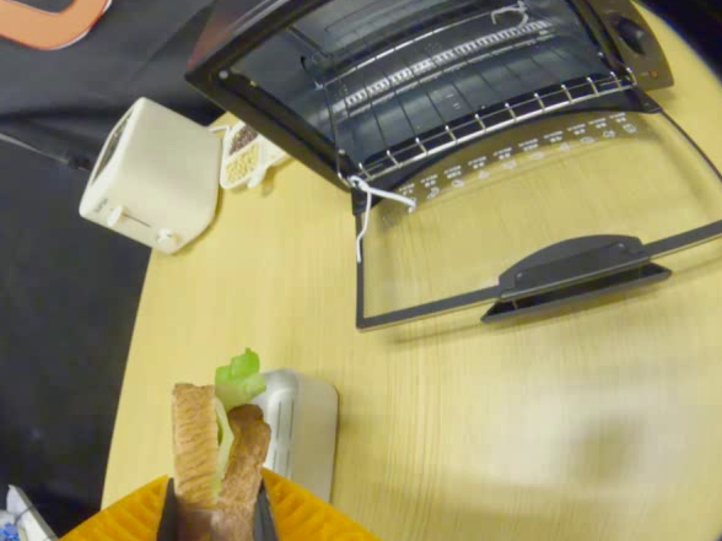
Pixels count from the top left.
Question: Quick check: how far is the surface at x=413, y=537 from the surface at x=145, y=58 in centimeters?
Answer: 88.7

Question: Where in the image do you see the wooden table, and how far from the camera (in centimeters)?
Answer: x=526, y=427, 20.4 cm

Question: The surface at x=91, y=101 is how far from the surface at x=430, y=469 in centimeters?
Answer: 91.3

